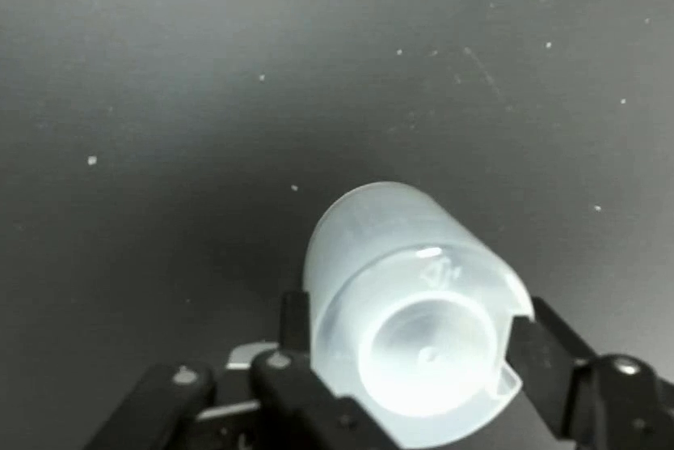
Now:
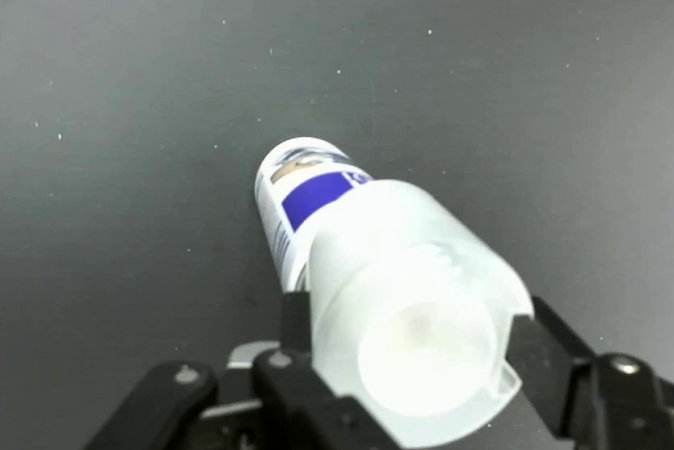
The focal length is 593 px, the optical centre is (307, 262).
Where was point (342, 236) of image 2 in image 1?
moved
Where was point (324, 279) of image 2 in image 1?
moved
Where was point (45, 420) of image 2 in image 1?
out of view
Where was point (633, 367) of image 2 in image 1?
on the gripper
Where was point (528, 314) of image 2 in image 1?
on the gripper
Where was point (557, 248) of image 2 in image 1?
out of view
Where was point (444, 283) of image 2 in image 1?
moved
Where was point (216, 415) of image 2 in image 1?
on the gripper
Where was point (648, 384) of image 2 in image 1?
on the gripper
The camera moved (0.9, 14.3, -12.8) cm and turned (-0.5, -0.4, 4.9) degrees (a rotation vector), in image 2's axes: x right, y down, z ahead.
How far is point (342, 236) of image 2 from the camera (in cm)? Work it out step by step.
Same point in image 1: it moved, so can't triangulate
Depth by eye: about 17.7 cm
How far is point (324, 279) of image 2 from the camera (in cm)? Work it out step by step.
Same point in image 1: it moved, so can't triangulate
Depth by eye: about 17.0 cm
